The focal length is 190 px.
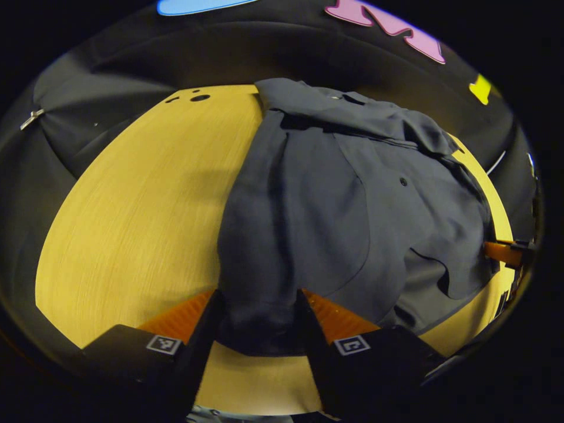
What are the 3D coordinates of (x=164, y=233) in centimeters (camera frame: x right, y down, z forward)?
(-11.5, 2.4, 15.8)

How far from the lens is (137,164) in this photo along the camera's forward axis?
0.216 metres

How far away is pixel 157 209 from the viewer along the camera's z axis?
0.174m

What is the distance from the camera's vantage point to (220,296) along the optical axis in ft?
0.398

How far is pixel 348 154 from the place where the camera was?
23.6 centimetres

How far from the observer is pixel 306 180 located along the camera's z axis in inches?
7.73

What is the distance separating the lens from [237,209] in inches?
6.58

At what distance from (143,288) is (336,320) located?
0.159 meters

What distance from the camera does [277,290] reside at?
12.9cm

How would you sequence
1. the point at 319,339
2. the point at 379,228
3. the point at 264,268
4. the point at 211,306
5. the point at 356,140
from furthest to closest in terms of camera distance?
the point at 356,140 → the point at 379,228 → the point at 264,268 → the point at 211,306 → the point at 319,339

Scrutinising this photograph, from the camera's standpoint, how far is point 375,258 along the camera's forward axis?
0.485 feet

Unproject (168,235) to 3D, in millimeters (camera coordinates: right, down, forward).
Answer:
(-109, 26, 158)

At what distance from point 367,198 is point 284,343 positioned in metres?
0.174

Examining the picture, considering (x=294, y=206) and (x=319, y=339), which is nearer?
(x=319, y=339)

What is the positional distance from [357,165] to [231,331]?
24.2 cm

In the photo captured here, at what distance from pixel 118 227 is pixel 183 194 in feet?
0.302

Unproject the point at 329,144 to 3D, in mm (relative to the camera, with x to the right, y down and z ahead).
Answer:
(69, -105, 244)

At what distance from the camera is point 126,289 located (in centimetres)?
11.6

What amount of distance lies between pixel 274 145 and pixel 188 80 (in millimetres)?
479

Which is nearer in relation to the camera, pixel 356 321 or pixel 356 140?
pixel 356 321

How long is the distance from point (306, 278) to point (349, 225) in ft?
0.221

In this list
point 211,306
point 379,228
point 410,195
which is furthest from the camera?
point 410,195

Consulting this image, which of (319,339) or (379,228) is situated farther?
(379,228)
